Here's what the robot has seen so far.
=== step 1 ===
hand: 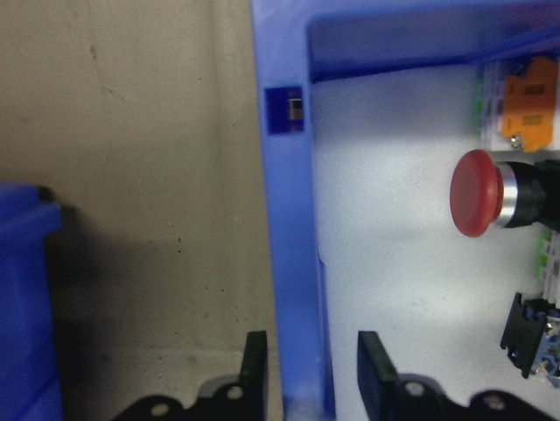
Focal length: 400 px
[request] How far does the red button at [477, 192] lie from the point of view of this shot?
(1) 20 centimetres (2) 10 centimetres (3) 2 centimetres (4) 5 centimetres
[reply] (1) 20 centimetres
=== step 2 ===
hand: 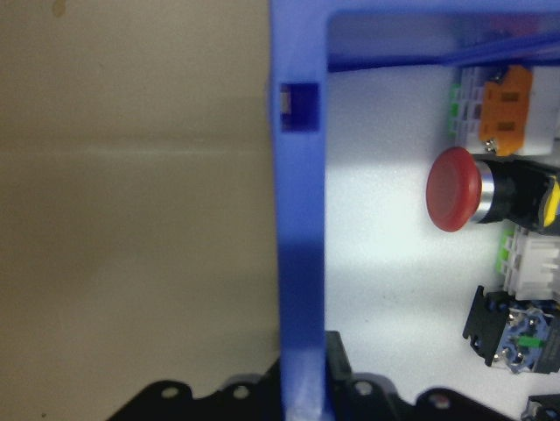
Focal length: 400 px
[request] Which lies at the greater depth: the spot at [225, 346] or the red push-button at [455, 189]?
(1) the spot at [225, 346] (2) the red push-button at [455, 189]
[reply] (1) the spot at [225, 346]
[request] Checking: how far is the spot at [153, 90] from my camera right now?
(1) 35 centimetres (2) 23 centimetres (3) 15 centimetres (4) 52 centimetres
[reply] (2) 23 centimetres
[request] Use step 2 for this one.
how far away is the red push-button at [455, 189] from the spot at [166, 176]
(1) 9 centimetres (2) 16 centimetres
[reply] (2) 16 centimetres
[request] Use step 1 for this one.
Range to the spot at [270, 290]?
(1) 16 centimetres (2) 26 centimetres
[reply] (2) 26 centimetres
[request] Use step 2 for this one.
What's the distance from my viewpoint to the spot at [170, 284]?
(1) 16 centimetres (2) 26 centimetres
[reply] (2) 26 centimetres
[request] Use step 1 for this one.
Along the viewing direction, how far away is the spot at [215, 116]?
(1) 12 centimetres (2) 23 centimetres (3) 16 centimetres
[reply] (2) 23 centimetres
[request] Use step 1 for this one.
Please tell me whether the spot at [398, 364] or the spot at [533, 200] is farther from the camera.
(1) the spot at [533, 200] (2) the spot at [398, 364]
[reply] (2) the spot at [398, 364]
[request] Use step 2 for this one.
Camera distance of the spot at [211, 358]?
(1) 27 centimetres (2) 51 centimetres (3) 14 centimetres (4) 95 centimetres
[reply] (1) 27 centimetres
